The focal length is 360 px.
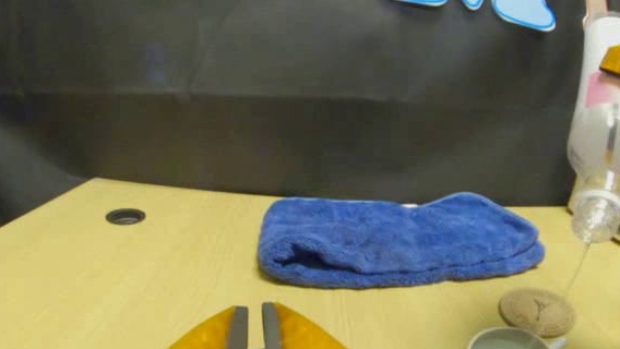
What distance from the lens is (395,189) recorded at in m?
0.619

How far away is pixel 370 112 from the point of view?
0.563 meters

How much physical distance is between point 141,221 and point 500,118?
640 millimetres

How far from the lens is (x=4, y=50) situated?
421 mm

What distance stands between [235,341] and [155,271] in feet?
0.883

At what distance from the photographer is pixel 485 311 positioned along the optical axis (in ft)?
0.985

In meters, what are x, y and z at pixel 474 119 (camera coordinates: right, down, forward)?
(0.302, -0.107, 0.580)

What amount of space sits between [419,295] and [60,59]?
675 millimetres

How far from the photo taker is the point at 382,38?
526mm

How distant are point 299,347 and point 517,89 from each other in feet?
2.147

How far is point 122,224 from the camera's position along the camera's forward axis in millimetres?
427

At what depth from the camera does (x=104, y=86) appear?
0.505 m

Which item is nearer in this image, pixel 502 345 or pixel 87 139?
pixel 502 345

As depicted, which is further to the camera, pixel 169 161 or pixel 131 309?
pixel 169 161

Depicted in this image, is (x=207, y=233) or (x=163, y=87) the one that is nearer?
(x=207, y=233)

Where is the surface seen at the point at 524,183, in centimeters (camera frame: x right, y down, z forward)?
(44.8, 2.8, 62.8)

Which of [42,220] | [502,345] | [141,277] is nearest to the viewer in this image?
[502,345]

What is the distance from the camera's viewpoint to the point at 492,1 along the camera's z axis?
50.6 centimetres

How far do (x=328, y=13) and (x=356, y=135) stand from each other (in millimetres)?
233

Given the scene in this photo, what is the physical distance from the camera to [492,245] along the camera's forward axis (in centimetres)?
39.0

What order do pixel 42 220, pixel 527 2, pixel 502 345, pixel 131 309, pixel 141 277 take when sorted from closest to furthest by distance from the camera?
pixel 502 345
pixel 131 309
pixel 141 277
pixel 42 220
pixel 527 2

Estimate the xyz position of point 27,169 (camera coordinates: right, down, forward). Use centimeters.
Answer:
(-54.8, -0.3, 52.2)

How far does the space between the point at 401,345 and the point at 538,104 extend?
0.580 metres
